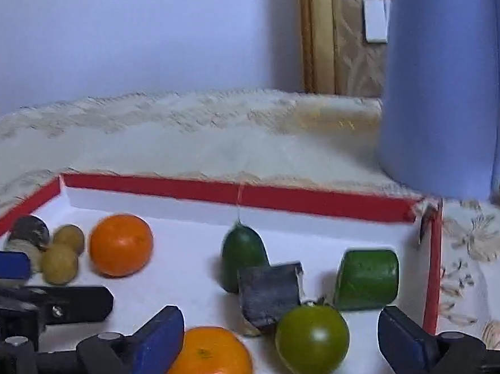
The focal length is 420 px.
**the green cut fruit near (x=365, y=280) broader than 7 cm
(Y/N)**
N.

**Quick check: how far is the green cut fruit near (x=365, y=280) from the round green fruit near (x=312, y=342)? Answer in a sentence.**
It's about 5.2 cm.

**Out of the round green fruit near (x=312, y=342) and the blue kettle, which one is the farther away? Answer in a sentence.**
It's the blue kettle.

